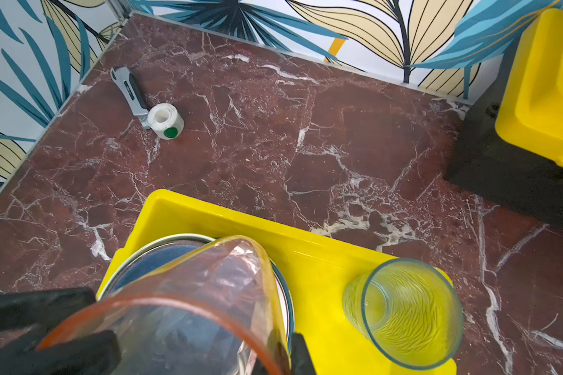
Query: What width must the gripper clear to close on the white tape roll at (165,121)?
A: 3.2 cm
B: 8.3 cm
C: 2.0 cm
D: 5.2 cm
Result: D
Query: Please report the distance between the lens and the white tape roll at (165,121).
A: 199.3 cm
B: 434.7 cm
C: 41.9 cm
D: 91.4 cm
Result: C
